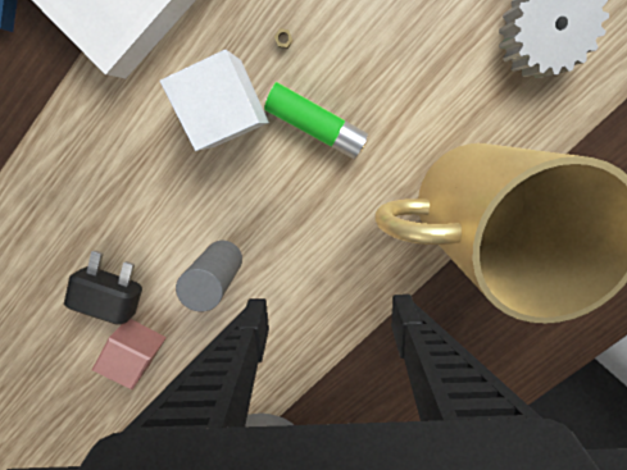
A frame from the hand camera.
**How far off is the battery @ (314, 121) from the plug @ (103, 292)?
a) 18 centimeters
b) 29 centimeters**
a)

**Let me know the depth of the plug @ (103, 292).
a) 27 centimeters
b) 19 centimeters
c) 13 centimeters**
a)

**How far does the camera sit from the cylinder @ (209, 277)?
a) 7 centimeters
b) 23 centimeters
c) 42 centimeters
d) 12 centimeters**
b)

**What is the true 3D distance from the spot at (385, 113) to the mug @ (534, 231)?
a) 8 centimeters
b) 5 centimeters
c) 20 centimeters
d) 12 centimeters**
d)

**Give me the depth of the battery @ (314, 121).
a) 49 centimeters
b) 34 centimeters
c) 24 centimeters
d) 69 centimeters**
c)

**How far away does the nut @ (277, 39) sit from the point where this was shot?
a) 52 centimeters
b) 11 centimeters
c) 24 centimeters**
c)

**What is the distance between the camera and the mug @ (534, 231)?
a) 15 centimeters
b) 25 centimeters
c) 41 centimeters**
b)

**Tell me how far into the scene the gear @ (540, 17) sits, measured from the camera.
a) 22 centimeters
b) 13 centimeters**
a)

